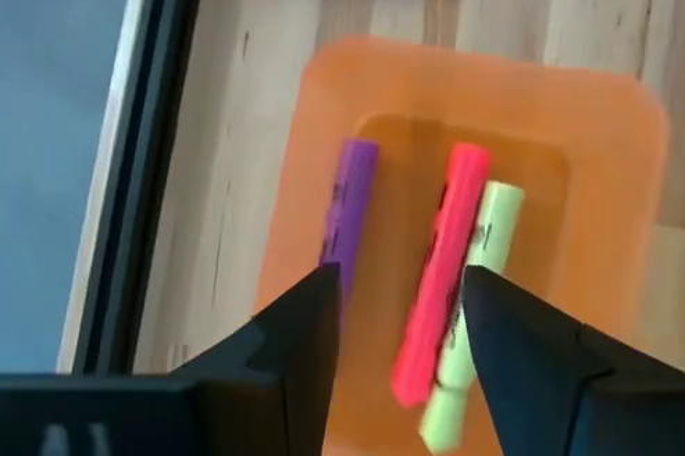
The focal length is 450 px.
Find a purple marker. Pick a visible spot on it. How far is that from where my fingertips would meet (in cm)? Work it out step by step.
Where the fingertips would meet: at (411, 289), depth ≈ 11.0 cm
Purple marker: at (359, 157), depth ≈ 20.7 cm
Forward = object depth − fingertip depth = 20.7 − 11.0 = 9.7 cm
Right of the fingertips ≈ -1.5 cm
Down from the fingertips ≈ -4.3 cm
Distance = √(forward² + right² + down²) = √(9.7² + (-1.5)² + (-4.3)²) = 10.7 cm
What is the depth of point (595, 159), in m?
0.21
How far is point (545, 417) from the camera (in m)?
0.07
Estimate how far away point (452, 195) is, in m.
0.20
